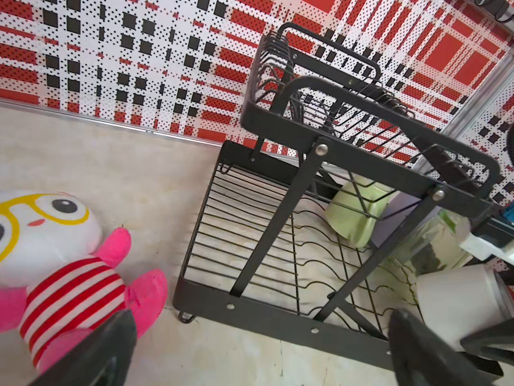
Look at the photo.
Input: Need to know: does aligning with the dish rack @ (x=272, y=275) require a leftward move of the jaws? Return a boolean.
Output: False
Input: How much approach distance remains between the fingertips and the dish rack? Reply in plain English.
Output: Roughly 214 millimetres ahead of the tips.
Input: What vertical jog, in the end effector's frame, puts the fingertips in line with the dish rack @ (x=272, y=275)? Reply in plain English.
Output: Move 204 millimetres down.
